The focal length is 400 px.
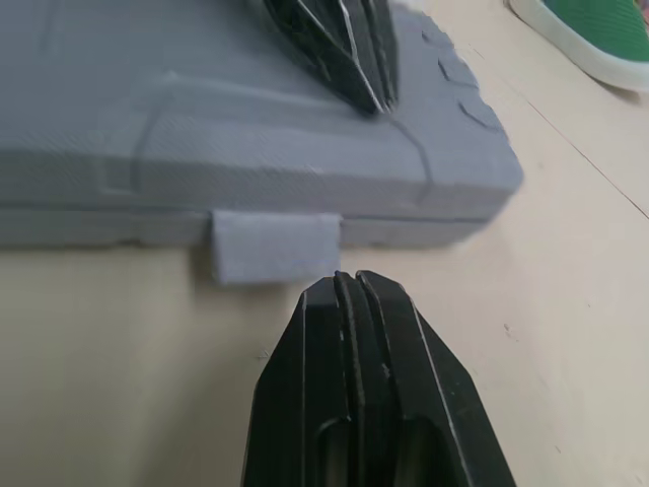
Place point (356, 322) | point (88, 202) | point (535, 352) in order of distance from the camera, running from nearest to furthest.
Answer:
point (356, 322) < point (88, 202) < point (535, 352)

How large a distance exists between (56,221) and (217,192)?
40mm

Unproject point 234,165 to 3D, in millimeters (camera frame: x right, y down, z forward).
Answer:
(-23, -19, 97)

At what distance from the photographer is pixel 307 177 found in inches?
4.24

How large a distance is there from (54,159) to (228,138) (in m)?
0.04

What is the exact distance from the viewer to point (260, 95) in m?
0.11

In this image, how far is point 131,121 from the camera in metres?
0.09

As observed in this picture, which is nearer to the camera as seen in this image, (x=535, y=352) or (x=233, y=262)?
(x=233, y=262)

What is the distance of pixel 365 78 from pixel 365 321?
7.7 centimetres

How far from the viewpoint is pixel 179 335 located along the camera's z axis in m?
0.11

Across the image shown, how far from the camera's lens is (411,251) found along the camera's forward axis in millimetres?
159

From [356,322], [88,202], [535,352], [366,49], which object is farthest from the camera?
[535,352]

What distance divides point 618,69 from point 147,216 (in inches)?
17.11

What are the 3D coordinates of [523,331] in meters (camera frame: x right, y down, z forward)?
(0.080, 0.036, 0.162)

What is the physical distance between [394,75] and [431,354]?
0.09 meters

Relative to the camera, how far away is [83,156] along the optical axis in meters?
0.09

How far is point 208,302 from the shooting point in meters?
0.11

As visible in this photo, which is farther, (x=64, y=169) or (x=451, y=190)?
(x=451, y=190)

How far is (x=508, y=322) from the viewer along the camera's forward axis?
162mm

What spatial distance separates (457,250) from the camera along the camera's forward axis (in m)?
0.17

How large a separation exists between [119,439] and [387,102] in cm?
11.6

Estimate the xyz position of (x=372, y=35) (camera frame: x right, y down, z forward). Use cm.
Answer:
(1.3, -6.2, 11.9)
